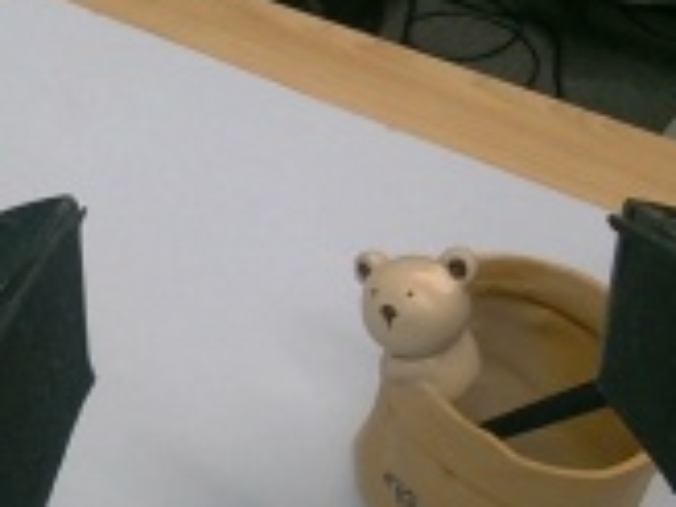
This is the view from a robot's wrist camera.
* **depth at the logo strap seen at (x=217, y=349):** logo strap not visible
